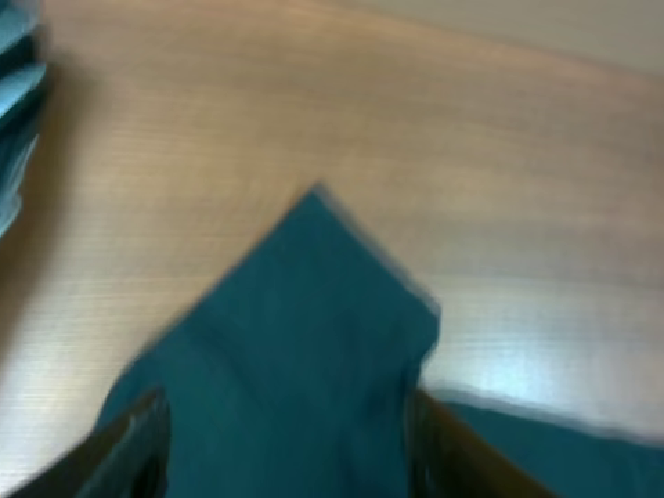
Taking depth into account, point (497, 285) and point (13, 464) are 32.9 centimeters apart.
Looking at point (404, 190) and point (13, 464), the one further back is point (404, 190).
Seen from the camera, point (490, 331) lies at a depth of 33.9 centimeters.
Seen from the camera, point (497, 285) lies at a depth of 35.2 centimeters.
